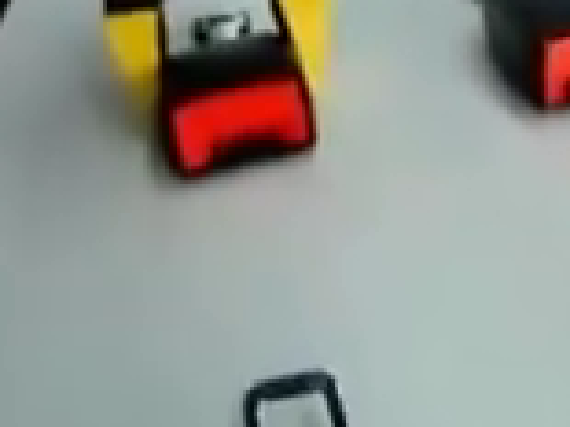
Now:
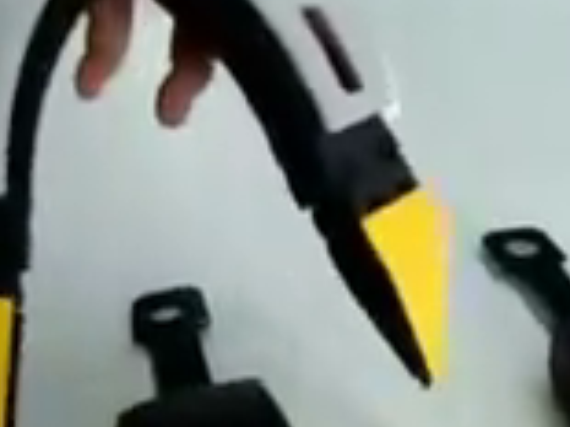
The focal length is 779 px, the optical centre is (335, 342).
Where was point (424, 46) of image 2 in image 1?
out of view
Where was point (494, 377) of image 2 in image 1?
[448, 43]
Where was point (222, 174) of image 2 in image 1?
out of view
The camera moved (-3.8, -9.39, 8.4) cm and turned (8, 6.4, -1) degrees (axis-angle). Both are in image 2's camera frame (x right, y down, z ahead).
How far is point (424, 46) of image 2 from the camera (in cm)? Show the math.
Same point in image 1: out of view, so can't triangulate
Depth ≈ 55.3 cm
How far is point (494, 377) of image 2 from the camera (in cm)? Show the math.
Same point in image 1: (448, 43)
Lens distortion: too large to triangulate
Depth ≈ 24.9 cm
